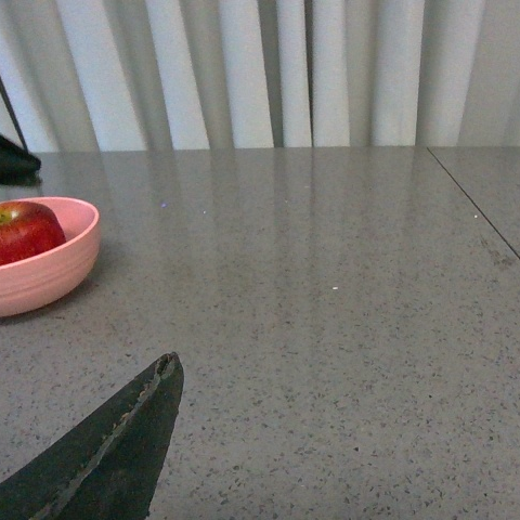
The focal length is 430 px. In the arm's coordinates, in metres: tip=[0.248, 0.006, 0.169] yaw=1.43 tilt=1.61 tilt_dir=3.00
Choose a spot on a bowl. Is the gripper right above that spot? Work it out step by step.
Bowl: pixel (23, 286)
Spot straight below the gripper: below the picture
Error right in the picture ≈ -0.199 m
Error up in the picture ≈ 0.164 m
Picture right, in the arm's axes = (cos(yaw), sin(yaw)) = (cos(1.43), sin(1.43)) = (0.140, 0.990)
Picture up, in the arm's axes = (-sin(yaw), cos(yaw)) = (-0.990, 0.140)
Move = error right × picture right + error up × picture up = -0.199 × (0.140, 0.990) + 0.164 × (-0.990, 0.140) = (-0.190, -0.174) m
New position = tip + move = (0.248, 0.006) + (-0.190, -0.174) = (0.058, -0.168) m
Distance to move = √((-0.190)² + (-0.174)²) = 0.258 m
Lined up (within 0.02 m)? 0.258 ≥ 0.02, so no
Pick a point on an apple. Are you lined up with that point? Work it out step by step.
Apple: pixel (9, 232)
Spot straight below the gripper: below the picture
Error right in the picture ≈ -0.223 m
Error up in the picture ≈ 0.200 m
Picture right, in the arm's axes = (cos(yaw), sin(yaw)) = (cos(1.43), sin(1.43)) = (0.140, 0.990)
Picture up, in the arm's axes = (-sin(yaw), cos(yaw)) = (-0.990, 0.140)
Move = error right × picture right + error up × picture up = -0.223 × (0.140, 0.990) + 0.200 × (-0.990, 0.140) = (-0.229, -0.193) m
New position = tip + move = (0.248, 0.006) + (-0.229, -0.193) = (0.019, -0.187) m
Distance to move = √((-0.229)² + (-0.193)²) = 0.299 m
Lined up (within 0.02 m)? 0.299 ≥ 0.02, so no
